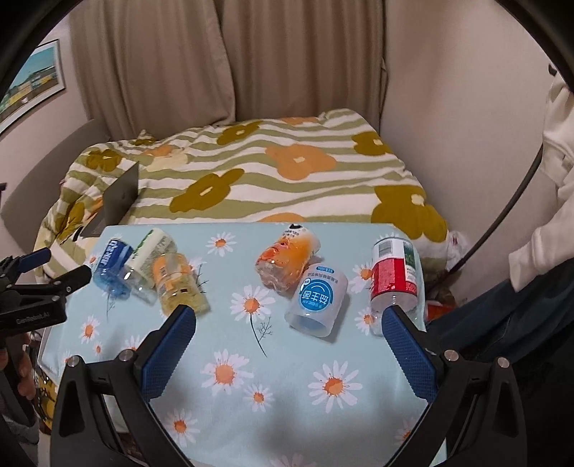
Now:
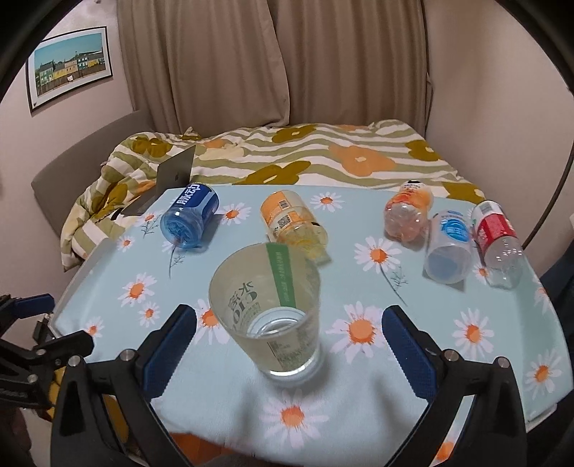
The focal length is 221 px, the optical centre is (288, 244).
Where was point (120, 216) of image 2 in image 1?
[80, 237]
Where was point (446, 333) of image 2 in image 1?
[302, 384]
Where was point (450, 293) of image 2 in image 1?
[317, 344]
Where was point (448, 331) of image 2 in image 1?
[305, 382]
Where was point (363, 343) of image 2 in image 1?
[225, 383]
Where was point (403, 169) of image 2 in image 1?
[343, 168]
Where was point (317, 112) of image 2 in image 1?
[265, 105]
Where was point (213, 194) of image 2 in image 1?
[128, 248]
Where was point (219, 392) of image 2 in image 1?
hidden
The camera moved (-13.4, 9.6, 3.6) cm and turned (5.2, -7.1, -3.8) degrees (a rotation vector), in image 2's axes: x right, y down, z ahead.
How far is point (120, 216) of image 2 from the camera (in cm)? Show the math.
Same point in image 1: (80, 237)
Lens distortion: too large to triangulate
Depth by eye ~ 75.2 cm
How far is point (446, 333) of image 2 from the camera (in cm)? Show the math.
Same point in image 1: (302, 384)
Lens distortion: too large to triangulate
Depth by eye ~ 17.1 cm
